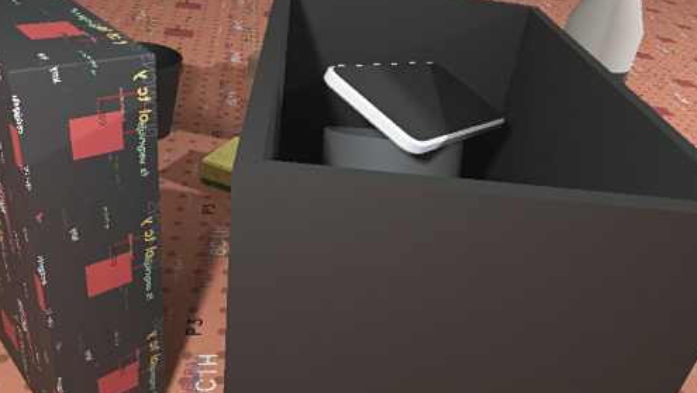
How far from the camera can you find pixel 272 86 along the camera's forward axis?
0.868 ft

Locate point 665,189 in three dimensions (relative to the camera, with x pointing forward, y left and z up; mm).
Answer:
(278, -147, 3)

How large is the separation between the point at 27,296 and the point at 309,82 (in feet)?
0.846

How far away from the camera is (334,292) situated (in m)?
0.230

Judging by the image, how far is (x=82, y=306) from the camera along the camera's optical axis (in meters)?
0.313

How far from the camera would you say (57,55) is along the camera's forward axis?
0.845 ft

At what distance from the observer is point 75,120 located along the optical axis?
265mm

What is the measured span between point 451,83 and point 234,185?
0.874 feet

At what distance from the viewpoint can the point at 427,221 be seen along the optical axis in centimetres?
21.5

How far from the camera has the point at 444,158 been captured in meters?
0.364

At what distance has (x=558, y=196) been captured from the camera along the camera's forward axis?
0.704 ft

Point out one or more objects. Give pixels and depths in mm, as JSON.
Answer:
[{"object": "phone", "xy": [414, 103], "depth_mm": 364}, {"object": "box", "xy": [49, 185], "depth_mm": 271}]

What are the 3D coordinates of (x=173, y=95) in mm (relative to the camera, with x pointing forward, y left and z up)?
(652, 180, 105)

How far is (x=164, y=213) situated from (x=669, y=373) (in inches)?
16.78
